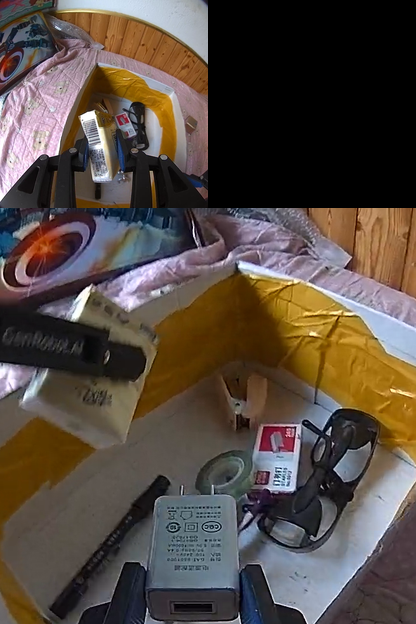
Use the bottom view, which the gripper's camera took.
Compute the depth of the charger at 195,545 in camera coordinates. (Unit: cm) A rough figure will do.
The charger at 195,545 sits 12 cm from the camera.
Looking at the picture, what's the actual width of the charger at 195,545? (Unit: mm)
The width across the charger at 195,545 works out to 29 mm.
